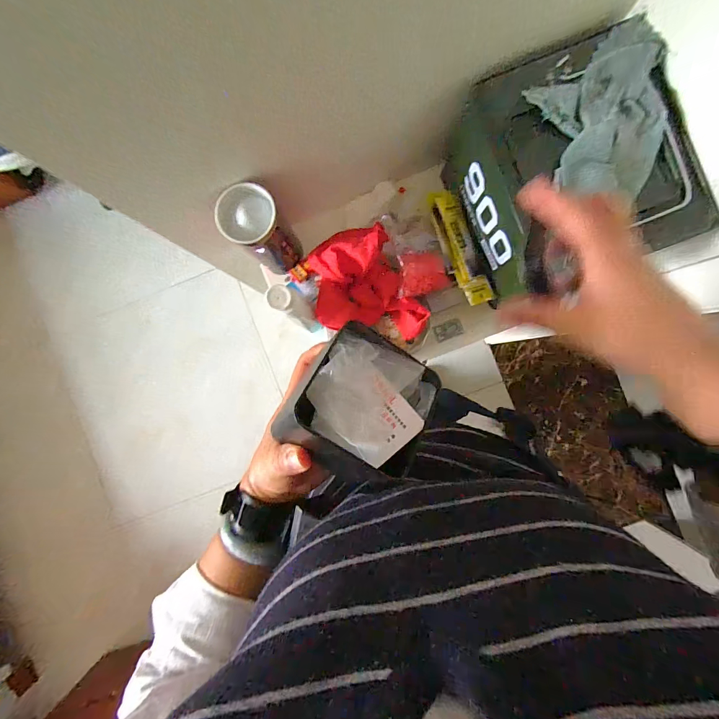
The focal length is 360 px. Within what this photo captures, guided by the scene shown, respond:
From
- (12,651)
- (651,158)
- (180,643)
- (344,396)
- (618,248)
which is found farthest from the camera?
(12,651)

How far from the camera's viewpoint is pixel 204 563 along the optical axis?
1.020ft

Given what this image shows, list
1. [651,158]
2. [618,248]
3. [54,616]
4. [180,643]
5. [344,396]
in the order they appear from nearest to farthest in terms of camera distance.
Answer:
1. [344,396]
2. [618,248]
3. [180,643]
4. [651,158]
5. [54,616]

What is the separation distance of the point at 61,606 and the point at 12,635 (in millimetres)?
150

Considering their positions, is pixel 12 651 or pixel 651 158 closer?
pixel 651 158

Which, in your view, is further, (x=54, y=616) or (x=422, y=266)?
(x=54, y=616)

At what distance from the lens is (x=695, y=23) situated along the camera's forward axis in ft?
1.123

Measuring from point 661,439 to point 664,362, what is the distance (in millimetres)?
69

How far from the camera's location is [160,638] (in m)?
0.298

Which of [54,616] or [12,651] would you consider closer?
[12,651]

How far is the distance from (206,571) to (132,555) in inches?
71.87

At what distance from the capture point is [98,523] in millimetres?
1563

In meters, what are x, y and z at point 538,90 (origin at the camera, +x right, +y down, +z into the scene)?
(0.186, -0.279, 0.368)

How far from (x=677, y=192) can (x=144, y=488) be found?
6.431ft

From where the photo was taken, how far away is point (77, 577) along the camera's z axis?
149.5cm

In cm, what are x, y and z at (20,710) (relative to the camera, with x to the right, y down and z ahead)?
(-120.1, 124.5, 125.8)

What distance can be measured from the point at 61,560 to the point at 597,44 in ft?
7.137

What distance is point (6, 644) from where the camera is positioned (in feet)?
4.175

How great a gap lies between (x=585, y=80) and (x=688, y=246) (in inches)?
8.35

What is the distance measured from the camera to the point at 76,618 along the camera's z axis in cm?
148.0

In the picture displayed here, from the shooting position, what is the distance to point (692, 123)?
384 mm

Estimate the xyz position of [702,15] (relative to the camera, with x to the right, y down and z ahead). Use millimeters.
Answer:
(325, -326, 337)

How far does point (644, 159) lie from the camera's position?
1.188ft
